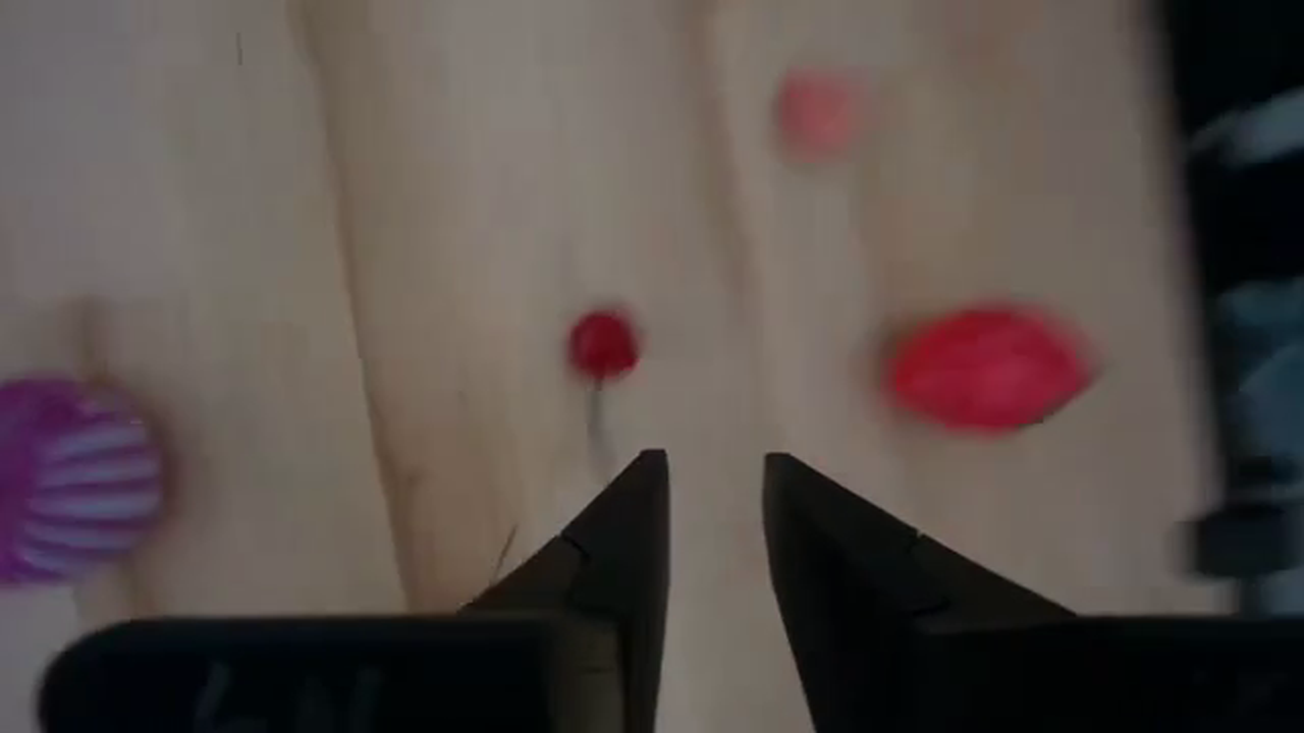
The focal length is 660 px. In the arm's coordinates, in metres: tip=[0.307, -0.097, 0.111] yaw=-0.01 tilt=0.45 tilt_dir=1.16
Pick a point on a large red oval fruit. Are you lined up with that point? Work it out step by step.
Large red oval fruit: at (989, 369)
Spot straight below the gripper: (620, 451)
Gap right in the image ≈ 0.120 m
Gap up in the image ≈ 0.028 m
Image right, in the arm's axes = (cos(yaw), sin(yaw)) = (cos(-0.01), sin(-0.01)) = (1.000, -0.010)
Image up, in the arm's axes = (-sin(yaw), cos(yaw)) = (0.010, 1.000)
Move = gap right · image right + gap up · image up = 0.120 · (1.000, -0.010) + 0.028 · (0.010, 1.000) = (0.120, 0.027) m
New position = tip + move = (0.307, -0.097) + (0.120, 0.027) = (0.427, -0.070) m
Distance to move = √(0.120² + 0.027²) = 0.123 m
Lined up (within 0.02 m)? 0.123 ≥ 0.02, so no
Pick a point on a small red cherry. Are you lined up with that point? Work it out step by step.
Small red cherry: at (604, 339)
Spot straight below the gripper: (620, 451)
Gap right in the image ≈ -0.008 m
Gap up in the image ≈ 0.038 m
Image right, in the arm's axes = (cos(yaw), sin(yaw)) = (cos(-0.01), sin(-0.01)) = (1.000, -0.010)
Image up, in the arm's axes = (-sin(yaw), cos(yaw)) = (0.010, 1.000)
Move = gap right · image right + gap up · image up = -0.008 · (1.000, -0.010) + 0.038 · (0.010, 1.000) = (-0.008, 0.038) m
New position = tip + move = (0.307, -0.097) + (-0.008, 0.038) = (0.299, -0.059) m
Distance to move = √((-0.008)² + 0.038²) = 0.039 m
Lined up (within 0.02 m)? 0.039 ≥ 0.02, so no
